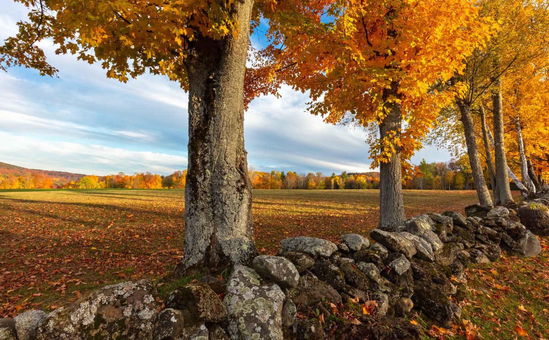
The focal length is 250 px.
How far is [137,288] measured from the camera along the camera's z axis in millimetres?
2873

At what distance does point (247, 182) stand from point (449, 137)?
17478mm

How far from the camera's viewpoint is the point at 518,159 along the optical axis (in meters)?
22.1

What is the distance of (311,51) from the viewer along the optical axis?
7141 mm

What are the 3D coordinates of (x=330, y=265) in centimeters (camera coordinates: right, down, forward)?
(99, 168, 433)

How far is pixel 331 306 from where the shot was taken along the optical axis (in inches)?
150

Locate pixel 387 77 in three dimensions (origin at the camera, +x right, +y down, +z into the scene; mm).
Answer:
(3026, -2482, 6555)

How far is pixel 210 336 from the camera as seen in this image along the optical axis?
9.43 ft

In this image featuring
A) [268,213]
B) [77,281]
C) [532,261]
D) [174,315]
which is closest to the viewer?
[174,315]

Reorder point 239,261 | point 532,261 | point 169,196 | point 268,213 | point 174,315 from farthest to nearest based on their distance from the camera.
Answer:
point 169,196, point 268,213, point 532,261, point 239,261, point 174,315

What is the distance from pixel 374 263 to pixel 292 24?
5.41 meters

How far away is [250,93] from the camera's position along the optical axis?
10664mm

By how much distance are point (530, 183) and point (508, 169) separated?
2.18m

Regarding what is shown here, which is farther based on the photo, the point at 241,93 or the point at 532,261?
the point at 532,261

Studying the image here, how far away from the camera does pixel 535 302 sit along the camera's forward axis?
5.59 m

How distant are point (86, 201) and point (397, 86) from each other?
27330mm

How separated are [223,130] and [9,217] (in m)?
18.0

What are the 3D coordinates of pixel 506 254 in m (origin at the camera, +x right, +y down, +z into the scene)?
(7.73, 2.82, 8.16)

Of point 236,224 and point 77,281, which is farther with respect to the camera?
point 77,281

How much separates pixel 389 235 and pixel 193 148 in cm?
451

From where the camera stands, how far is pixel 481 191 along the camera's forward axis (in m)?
12.3

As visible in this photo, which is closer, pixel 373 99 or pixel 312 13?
pixel 373 99

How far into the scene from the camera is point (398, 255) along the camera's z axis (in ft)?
16.9
